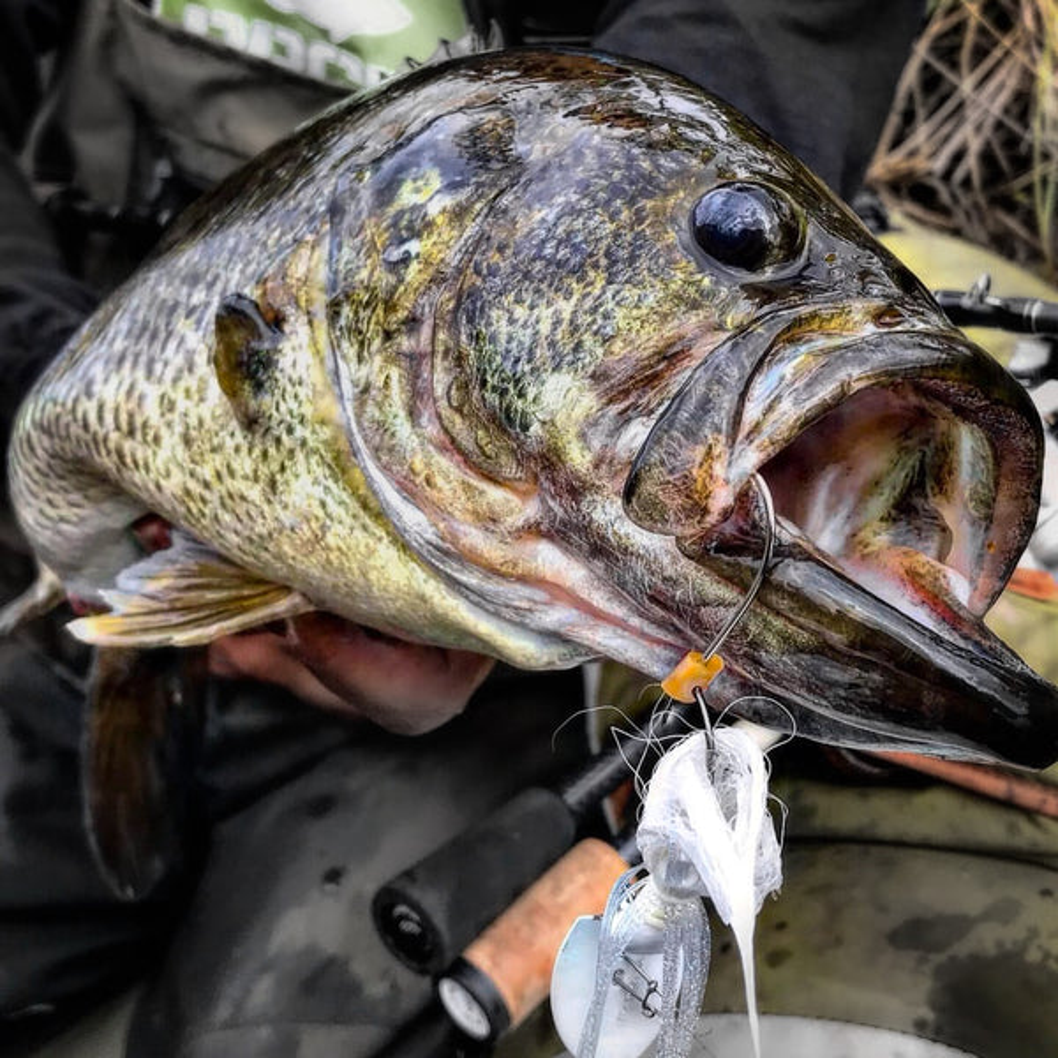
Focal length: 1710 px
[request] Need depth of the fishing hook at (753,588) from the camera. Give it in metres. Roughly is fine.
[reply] 0.21
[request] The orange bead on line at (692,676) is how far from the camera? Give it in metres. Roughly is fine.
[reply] 0.22
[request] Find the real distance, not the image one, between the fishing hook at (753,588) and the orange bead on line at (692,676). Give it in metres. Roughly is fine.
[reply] 0.02
